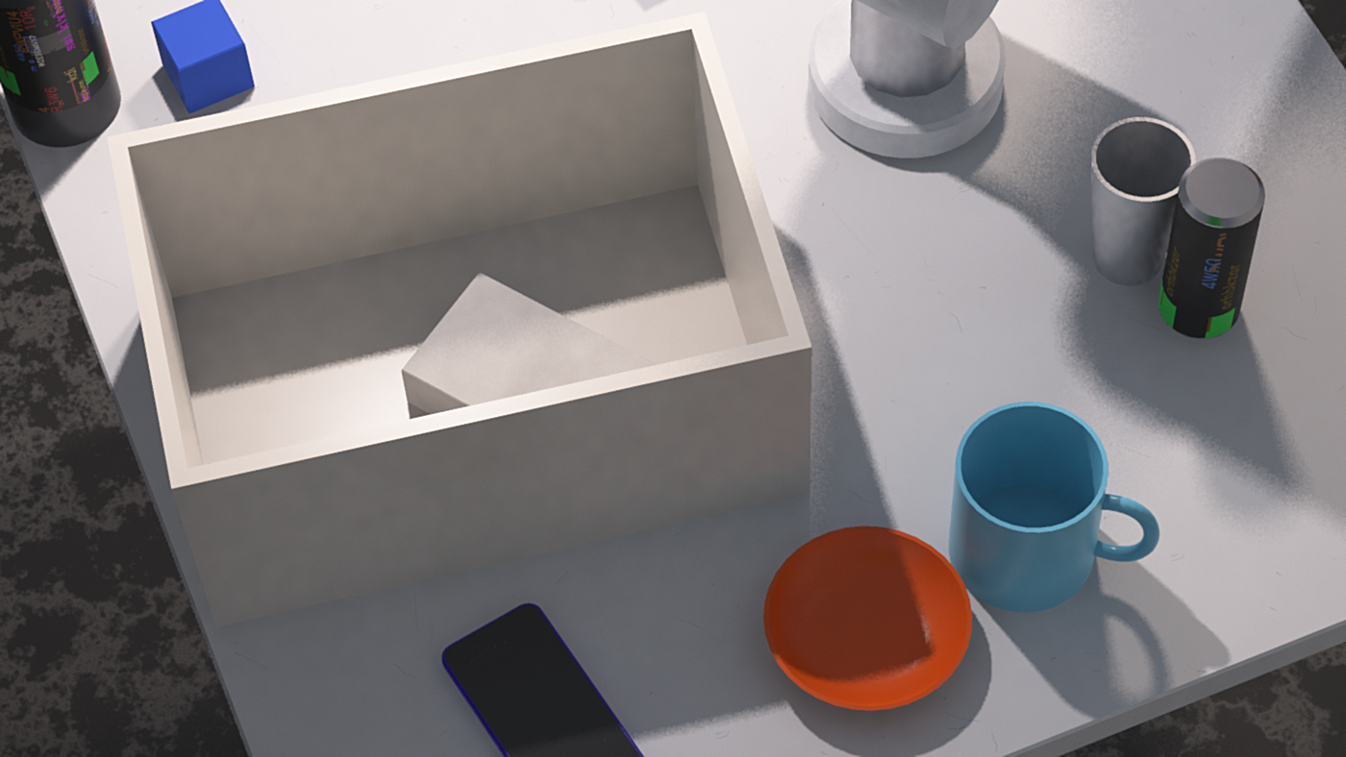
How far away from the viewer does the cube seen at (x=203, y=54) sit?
About 7.0 ft.
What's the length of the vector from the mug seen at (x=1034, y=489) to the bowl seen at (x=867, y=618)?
About 0.5 ft.
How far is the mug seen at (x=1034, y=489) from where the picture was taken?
About 6.5 ft.
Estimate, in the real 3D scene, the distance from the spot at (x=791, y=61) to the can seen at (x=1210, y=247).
About 1.2 ft.
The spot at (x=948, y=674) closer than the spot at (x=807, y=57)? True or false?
True.
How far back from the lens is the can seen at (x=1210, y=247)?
About 6.4 ft.
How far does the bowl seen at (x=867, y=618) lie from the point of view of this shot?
About 6.4 ft.
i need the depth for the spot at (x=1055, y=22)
About 7.2 ft.
